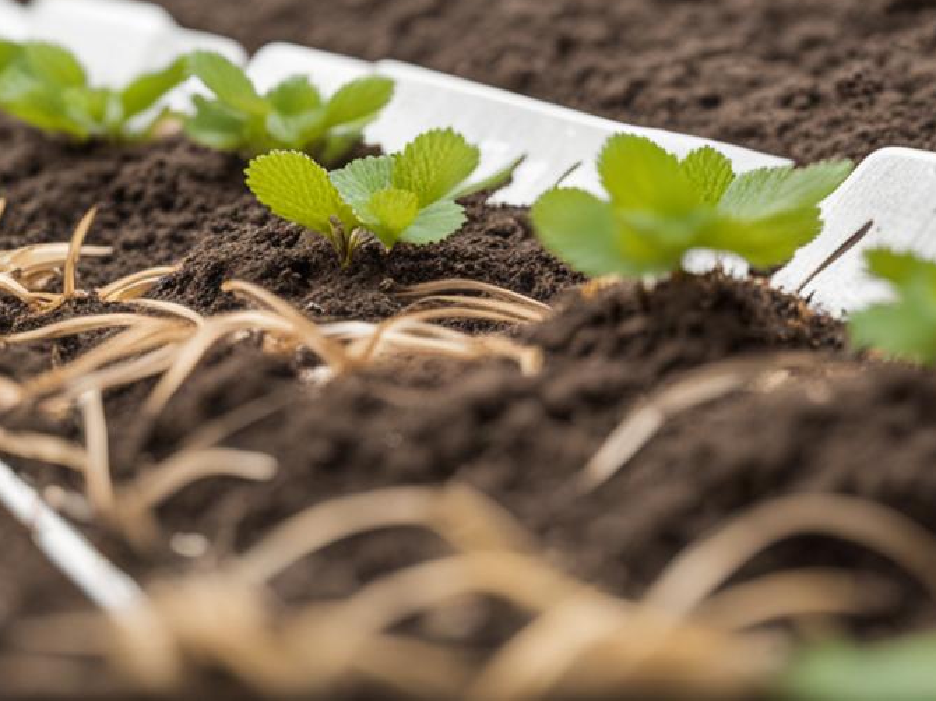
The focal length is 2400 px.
Q: Can you tell me which is farther away, the green leaf near (x=781, y=189) or the notched white divider near (x=521, y=131)? Answer in JSON.
A: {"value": "notched white divider"}
Q: length the small green sprout near (x=681, y=208) please
I need it in m. Answer in JSON.
A: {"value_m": 0.10}
